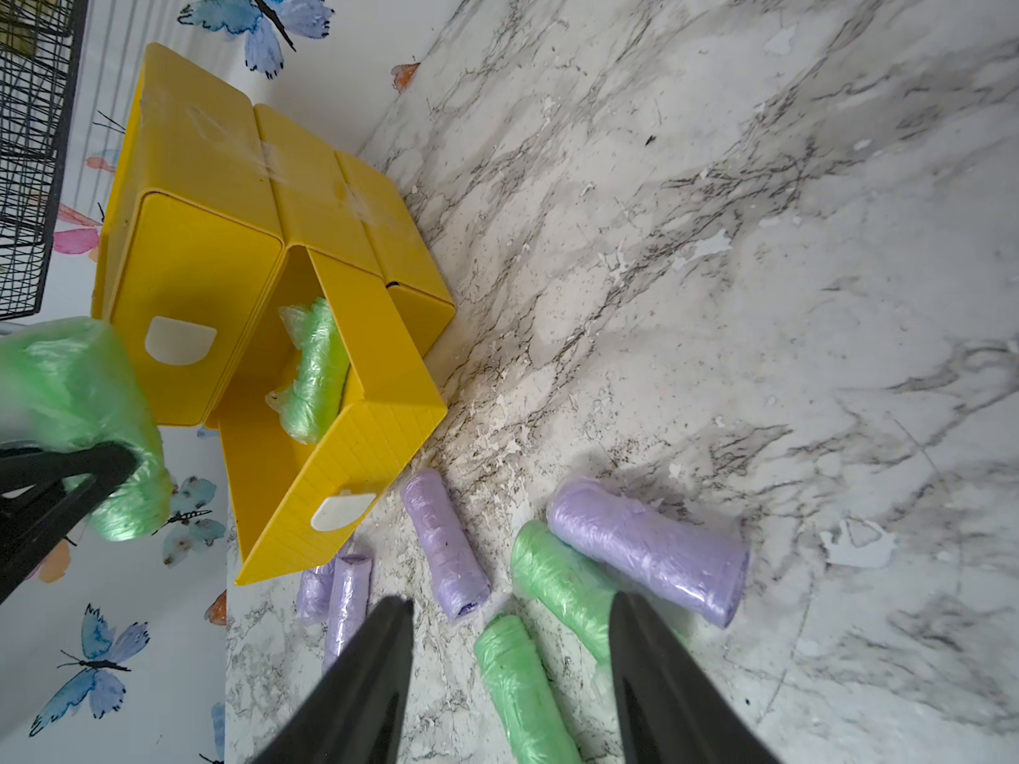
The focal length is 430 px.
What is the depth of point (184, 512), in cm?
75.2
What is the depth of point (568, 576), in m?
0.249
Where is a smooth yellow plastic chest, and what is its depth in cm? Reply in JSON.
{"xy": [194, 198], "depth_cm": 24.4}
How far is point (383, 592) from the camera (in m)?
0.413
